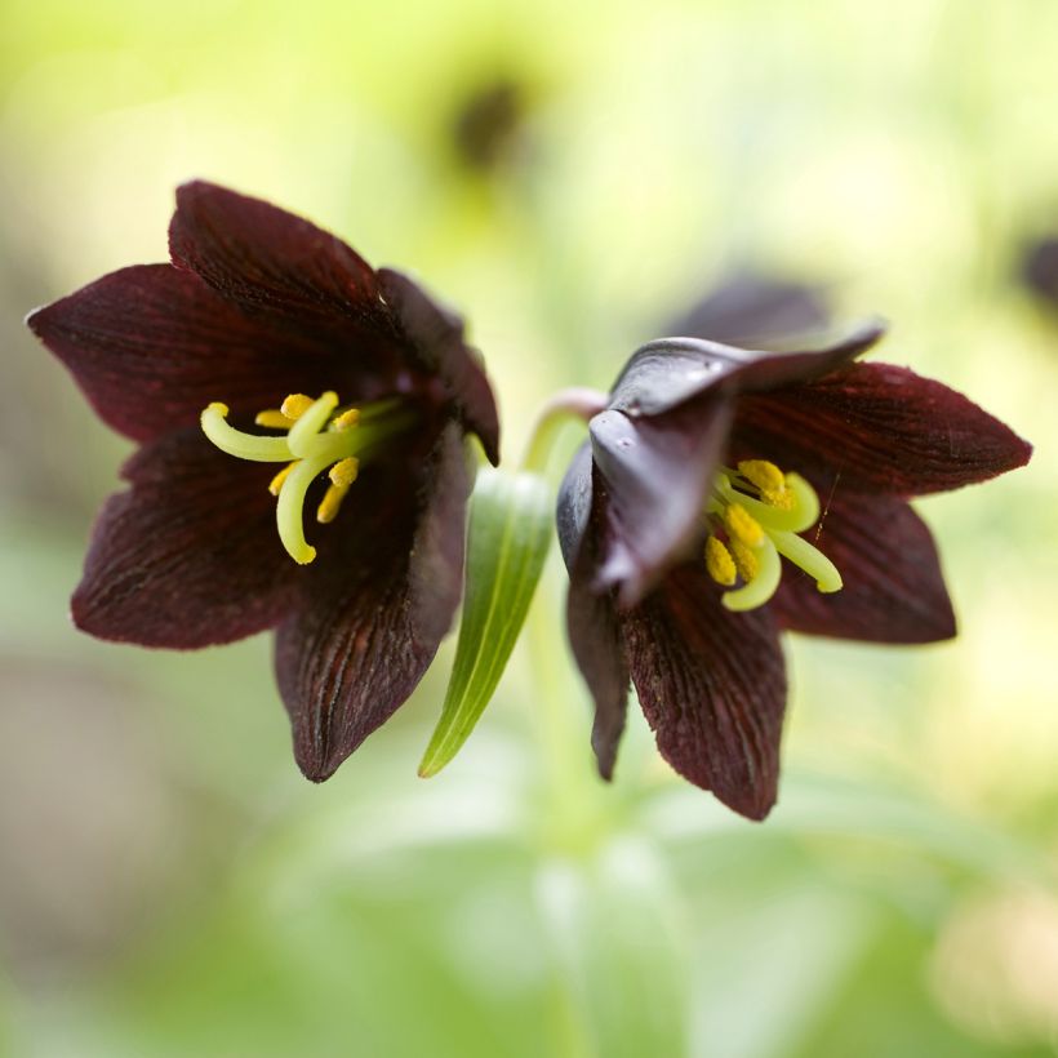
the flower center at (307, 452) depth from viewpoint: 13.0 centimetres.
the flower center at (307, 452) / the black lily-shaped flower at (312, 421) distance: 0.3 centimetres.
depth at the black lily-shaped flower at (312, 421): 12.9 centimetres.
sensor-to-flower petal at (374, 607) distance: 13.3 centimetres.
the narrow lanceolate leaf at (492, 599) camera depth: 12.3 centimetres.
